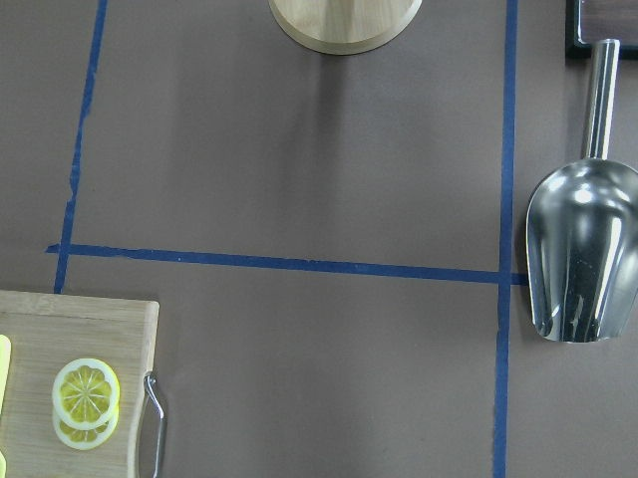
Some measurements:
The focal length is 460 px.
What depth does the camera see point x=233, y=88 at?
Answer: roughly 443 mm
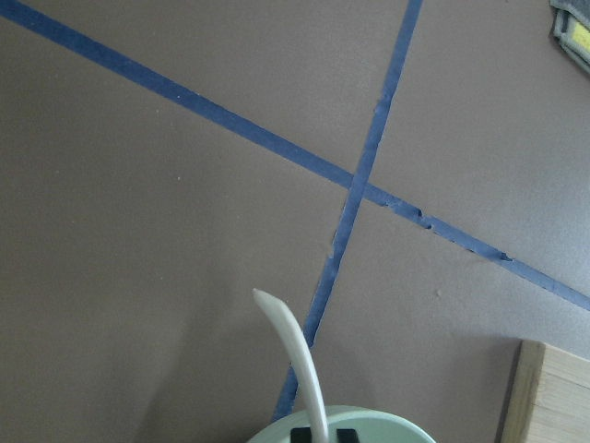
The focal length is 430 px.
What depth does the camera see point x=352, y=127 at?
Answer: roughly 261 mm
